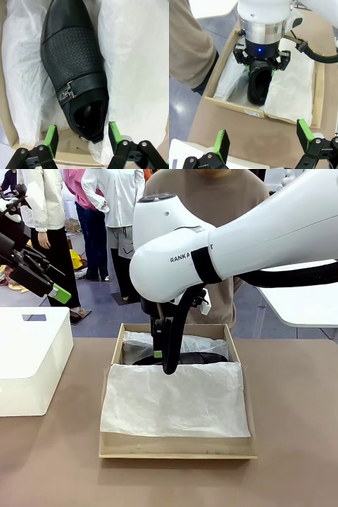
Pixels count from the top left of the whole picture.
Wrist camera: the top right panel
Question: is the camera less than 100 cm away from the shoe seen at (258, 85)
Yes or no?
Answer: Yes.

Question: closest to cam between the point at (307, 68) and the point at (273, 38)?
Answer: The point at (273, 38).

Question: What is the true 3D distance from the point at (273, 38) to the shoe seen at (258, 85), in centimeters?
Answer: 25.5 cm.

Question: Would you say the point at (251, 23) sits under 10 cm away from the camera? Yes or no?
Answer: No.

